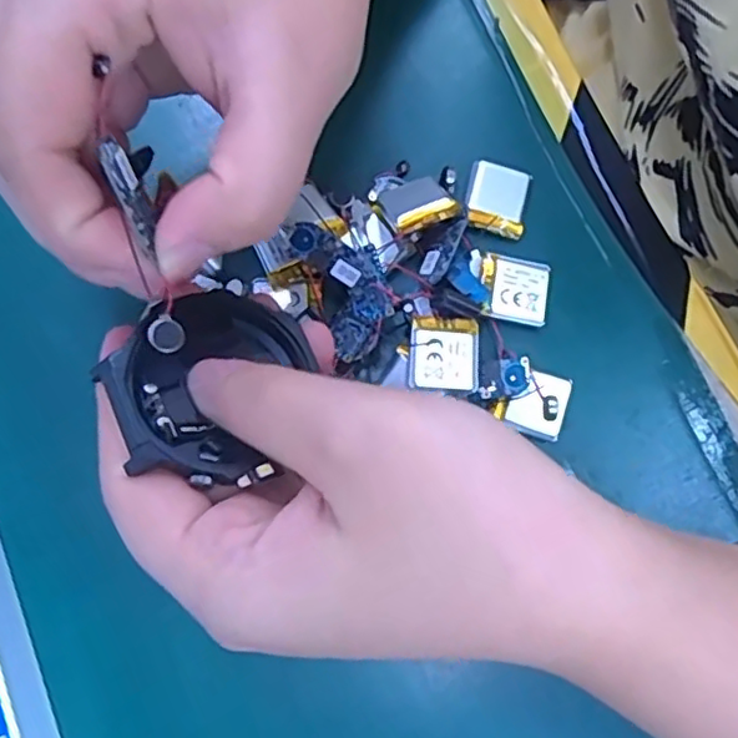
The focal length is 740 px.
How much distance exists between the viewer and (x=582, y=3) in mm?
397

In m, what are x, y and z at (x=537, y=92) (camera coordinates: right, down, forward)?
(0.060, -0.099, 0.264)

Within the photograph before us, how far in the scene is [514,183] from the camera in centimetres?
25.2

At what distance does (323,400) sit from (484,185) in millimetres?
126

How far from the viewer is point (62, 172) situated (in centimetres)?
15.2

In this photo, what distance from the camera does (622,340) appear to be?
0.248m

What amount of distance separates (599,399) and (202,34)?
0.536 feet

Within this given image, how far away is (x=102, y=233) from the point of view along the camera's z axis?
6.29 inches

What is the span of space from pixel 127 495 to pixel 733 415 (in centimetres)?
19.3

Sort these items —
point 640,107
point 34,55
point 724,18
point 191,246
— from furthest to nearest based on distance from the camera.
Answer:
1. point 640,107
2. point 724,18
3. point 191,246
4. point 34,55

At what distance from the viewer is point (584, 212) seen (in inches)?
10.07

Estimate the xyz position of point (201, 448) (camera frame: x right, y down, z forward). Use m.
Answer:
(-0.040, 0.019, 0.176)

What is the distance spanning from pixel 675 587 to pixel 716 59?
0.170 meters

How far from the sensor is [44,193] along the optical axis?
151 millimetres

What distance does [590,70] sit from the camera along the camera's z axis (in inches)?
14.76

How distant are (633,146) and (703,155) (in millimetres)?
33

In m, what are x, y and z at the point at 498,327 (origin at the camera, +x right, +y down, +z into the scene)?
(0.043, -0.014, 0.244)

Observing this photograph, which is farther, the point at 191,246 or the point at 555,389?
the point at 555,389

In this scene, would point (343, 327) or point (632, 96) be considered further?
point (632, 96)

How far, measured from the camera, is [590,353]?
9.68 inches

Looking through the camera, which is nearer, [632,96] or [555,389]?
[555,389]

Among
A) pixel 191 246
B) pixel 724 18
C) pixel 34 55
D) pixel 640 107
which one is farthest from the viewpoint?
pixel 640 107

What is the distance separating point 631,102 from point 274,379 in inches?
9.41
